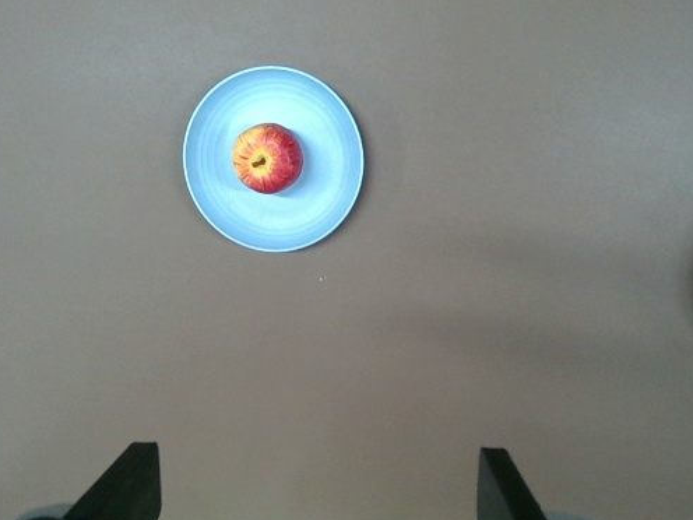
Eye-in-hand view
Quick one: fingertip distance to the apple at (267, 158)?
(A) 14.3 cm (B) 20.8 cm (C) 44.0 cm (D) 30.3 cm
C
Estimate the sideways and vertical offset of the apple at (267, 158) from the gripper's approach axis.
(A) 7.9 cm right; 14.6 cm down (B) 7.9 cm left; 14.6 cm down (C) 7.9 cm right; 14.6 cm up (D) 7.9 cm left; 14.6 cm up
D
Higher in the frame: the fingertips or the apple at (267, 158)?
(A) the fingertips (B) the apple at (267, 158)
B
